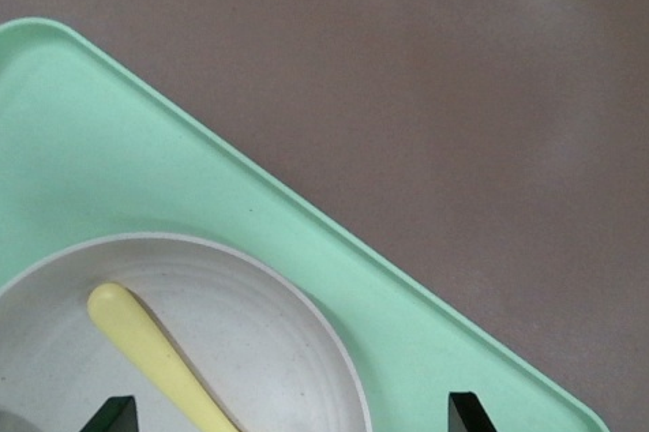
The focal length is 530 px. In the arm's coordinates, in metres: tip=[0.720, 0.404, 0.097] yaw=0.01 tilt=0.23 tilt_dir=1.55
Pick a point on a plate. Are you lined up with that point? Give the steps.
Plate: at (273, 334)
Where the gripper would land: (304, 358)
Gap right in the picture ~ -0.015 m
Gap up in the picture ~ 0.012 m
Picture right, in the arm's axes = (cos(yaw), sin(yaw)) = (cos(0.01), sin(0.01)) = (1.000, 0.010)
Picture up, in the arm's axes = (-sin(yaw), cos(yaw)) = (-0.010, 1.000)
Move = gap right * picture right + gap up * picture up = -0.015 * (1.000, 0.010) + 0.012 * (-0.010, 1.000) = (-0.015, 0.012) m
Target = tip + move = (0.720, 0.404) + (-0.015, 0.012) = (0.705, 0.416) m
Distance to move = sqrt((-0.015)**2 + 0.012**2) = 0.019 m
Lined up (within 0.02 m)? 0.019 < 0.02, so yes
